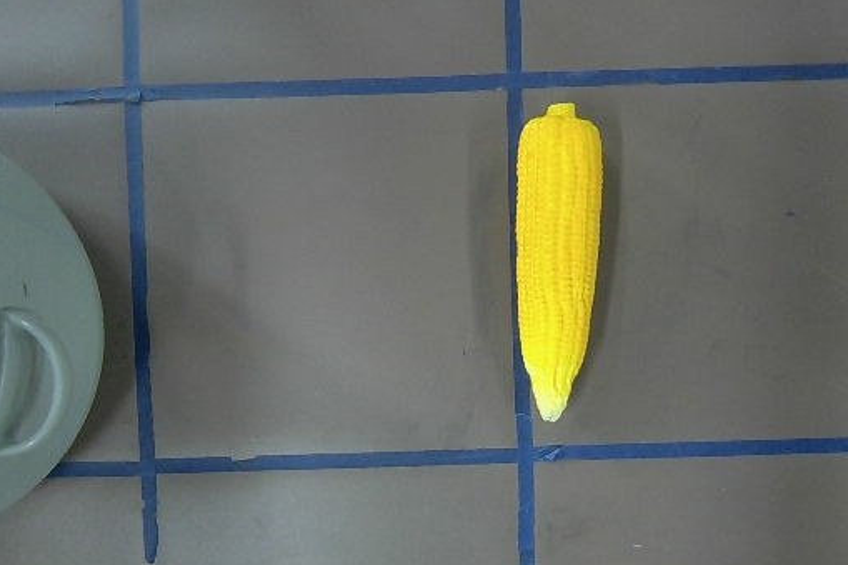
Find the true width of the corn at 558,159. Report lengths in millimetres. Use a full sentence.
The physical width of the corn at 558,159 comes out to 46 mm.
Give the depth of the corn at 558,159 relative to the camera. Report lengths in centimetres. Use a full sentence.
Looking through the camera, the corn at 558,159 is about 44.4 cm away.
